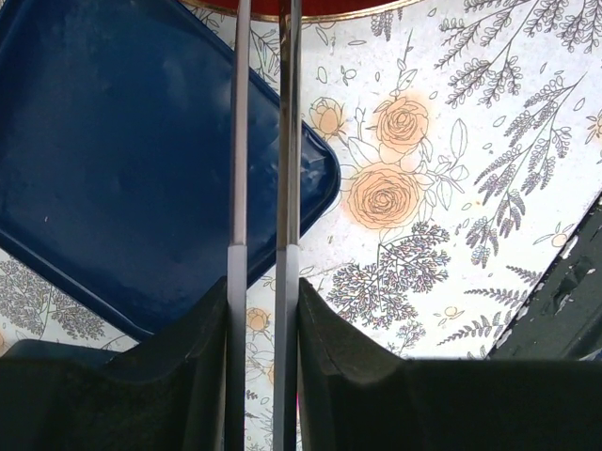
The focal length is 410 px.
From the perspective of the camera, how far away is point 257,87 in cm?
20.6

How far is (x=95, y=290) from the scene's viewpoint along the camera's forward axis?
0.871ft

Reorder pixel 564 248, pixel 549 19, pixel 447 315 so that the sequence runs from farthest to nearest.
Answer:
pixel 447 315, pixel 564 248, pixel 549 19

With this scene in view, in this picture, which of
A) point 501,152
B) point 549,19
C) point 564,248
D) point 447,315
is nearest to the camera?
point 549,19

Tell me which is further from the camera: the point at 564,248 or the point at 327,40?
the point at 564,248

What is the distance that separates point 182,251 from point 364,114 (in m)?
0.136

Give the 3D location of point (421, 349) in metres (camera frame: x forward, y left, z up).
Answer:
(0.277, -0.081, -0.084)

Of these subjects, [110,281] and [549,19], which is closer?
[549,19]

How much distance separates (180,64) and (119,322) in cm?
17.6

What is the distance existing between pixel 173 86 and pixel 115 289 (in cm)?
14.2

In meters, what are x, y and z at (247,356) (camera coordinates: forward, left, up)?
(0.287, 0.038, -0.094)

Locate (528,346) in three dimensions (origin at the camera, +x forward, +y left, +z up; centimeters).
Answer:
(27.2, -14.7, -7.9)

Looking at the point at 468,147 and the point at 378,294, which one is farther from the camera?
the point at 378,294

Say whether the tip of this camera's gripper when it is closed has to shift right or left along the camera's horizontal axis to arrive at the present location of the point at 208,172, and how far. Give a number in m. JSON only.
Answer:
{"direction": "left", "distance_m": 0.039}

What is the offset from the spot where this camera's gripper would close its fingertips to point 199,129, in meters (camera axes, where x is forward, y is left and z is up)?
(0.068, 0.041, 0.073)

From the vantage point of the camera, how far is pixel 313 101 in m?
0.211

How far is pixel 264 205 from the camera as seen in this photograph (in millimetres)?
234

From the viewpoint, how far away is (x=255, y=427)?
0.317 meters

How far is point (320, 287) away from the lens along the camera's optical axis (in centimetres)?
25.9

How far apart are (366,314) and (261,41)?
0.175 meters

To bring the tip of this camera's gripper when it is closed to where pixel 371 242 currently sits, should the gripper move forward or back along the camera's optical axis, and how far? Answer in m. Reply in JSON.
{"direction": "forward", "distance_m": 0.096}

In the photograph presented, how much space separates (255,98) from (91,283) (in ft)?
0.549

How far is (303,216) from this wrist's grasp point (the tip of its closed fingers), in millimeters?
91

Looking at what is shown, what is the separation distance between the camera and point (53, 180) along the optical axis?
0.232 metres

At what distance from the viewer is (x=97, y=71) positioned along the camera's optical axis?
0.205 metres

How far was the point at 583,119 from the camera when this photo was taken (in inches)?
8.34

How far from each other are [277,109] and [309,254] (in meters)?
0.089
